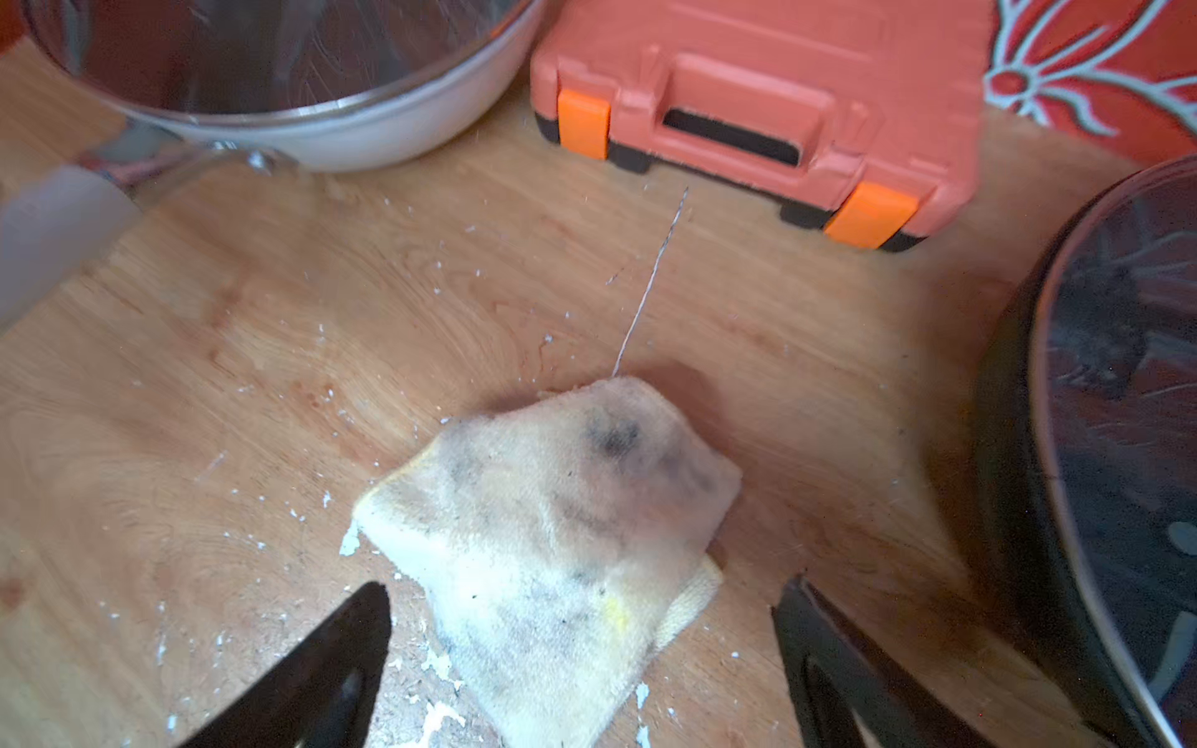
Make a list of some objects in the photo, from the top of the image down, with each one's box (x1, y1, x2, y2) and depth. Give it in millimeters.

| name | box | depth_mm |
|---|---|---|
| red plastic toolbox | [532, 0, 991, 250] | 242 |
| white cloth | [353, 377, 741, 748] | 189 |

